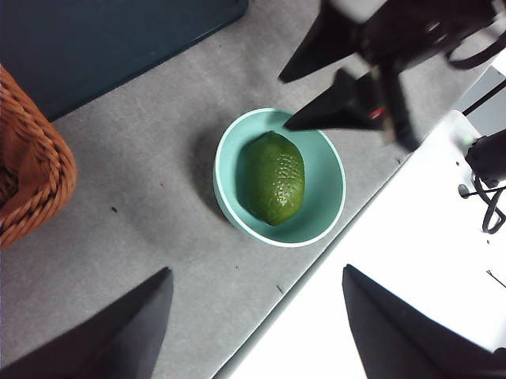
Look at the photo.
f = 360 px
### I need to line up with the wicker basket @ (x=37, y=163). How far sideways? Spell it out.
Left: fourteen centimetres.

### I need to line up with the bowl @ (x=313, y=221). How far sideways? Spell it out.
Right: five centimetres.

### How far is the wicker basket in front of your fingers, counting only the gripper's forward direction? Spell it out.
Twelve centimetres.

### How far forward is the bowl, measured from the fingertips along where the gripper points? Spell it out.
Eighteen centimetres.

